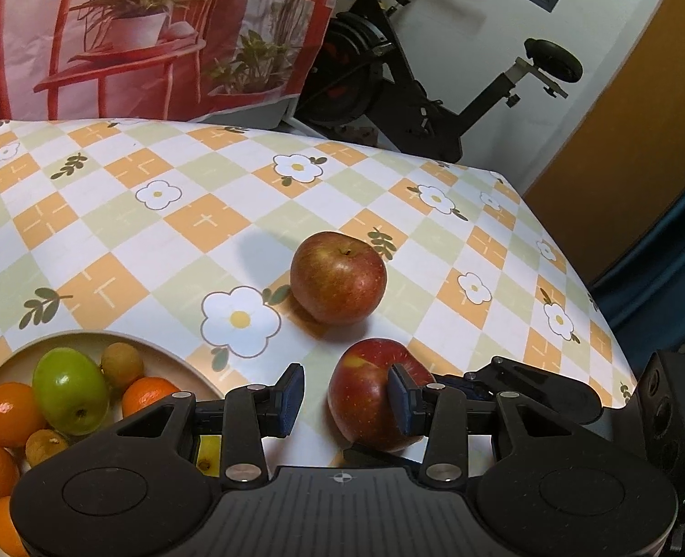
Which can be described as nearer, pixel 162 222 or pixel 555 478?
pixel 555 478

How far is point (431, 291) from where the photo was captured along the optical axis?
1.019 feet

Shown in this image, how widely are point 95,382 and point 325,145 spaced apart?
379mm

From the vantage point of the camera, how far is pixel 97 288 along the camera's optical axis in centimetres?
19.8

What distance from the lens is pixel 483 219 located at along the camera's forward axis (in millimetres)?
436

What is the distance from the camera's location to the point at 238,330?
0.222m

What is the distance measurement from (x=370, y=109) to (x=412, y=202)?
3.287 feet

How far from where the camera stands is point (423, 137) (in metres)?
1.149

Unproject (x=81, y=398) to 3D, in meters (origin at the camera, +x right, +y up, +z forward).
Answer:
(-0.127, -0.057, 0.122)

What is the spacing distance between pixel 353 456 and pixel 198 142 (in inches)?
13.70

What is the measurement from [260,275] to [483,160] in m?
1.335

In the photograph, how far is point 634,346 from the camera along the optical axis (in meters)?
0.559

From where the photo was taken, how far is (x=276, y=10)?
30.13 inches

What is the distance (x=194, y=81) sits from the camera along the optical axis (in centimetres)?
75.2

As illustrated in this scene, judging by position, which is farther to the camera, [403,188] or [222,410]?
[403,188]

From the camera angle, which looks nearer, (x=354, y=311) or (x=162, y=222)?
(x=354, y=311)

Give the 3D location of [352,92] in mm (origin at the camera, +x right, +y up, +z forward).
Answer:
(36, 718, 1178)
